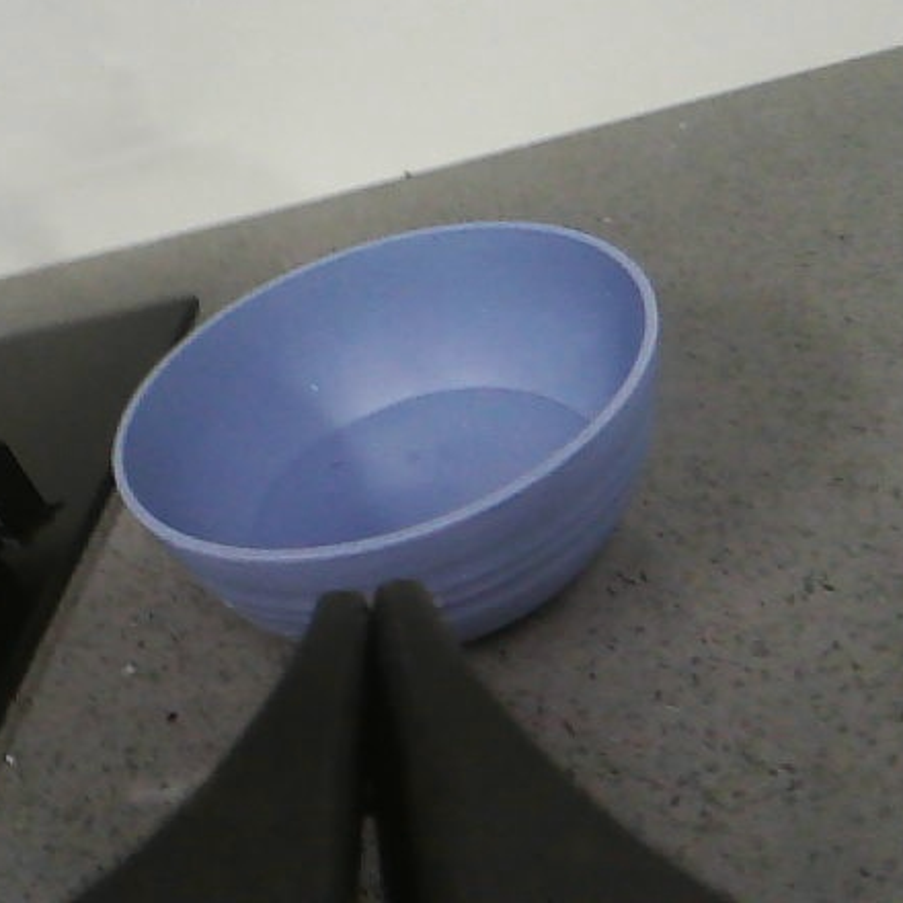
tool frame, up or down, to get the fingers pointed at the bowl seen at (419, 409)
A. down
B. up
A. down
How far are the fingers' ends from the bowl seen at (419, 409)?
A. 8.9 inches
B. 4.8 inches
A. 8.9 inches
